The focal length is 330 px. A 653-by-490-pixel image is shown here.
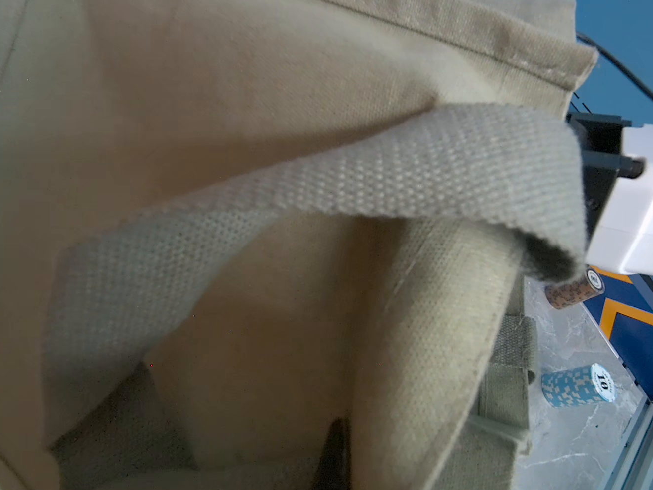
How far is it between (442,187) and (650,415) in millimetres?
696

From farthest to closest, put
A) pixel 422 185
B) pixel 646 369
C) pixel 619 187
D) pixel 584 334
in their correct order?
1. pixel 646 369
2. pixel 584 334
3. pixel 619 187
4. pixel 422 185

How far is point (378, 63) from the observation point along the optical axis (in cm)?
8.8

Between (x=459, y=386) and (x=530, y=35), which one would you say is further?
(x=530, y=35)

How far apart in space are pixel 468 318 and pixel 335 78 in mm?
67

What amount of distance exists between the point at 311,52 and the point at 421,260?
0.217 ft

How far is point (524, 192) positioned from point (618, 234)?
0.117 m

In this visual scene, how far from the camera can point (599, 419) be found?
41.7cm

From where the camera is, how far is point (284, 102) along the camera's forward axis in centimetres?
9.6

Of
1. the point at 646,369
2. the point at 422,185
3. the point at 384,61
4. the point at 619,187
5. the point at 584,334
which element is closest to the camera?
the point at 422,185

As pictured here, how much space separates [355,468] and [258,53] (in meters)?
0.107

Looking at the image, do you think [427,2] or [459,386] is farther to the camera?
[427,2]

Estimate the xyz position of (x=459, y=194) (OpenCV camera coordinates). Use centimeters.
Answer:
(2.4, -0.9, 5.8)

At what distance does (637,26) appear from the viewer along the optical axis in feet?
1.468

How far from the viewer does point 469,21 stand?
92 mm

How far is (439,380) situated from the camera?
0.214 ft

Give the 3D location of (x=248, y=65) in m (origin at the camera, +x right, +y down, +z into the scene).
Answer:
(-0.023, -0.050, 0.103)

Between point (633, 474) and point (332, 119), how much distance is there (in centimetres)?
59.9

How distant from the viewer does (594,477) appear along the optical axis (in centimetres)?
37.3

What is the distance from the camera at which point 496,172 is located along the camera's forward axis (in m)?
0.058

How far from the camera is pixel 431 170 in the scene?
0.059 m

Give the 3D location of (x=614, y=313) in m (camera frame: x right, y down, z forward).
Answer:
(0.519, 0.116, 0.547)

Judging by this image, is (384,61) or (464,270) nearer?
(464,270)
